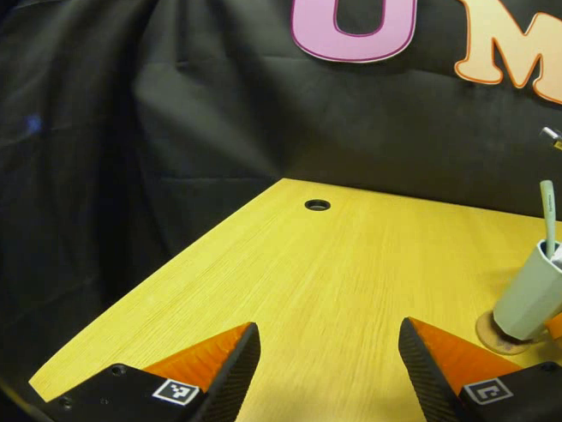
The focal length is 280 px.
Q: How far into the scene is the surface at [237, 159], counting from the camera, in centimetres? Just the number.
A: 66.9
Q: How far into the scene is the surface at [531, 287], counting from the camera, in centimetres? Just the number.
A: 16.8
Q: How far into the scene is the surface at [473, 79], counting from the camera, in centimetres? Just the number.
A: 40.8
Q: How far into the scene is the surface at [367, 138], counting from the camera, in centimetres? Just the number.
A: 57.3
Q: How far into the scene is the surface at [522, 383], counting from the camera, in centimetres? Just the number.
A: 4.6
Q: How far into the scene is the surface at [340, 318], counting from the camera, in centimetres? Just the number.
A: 27.1
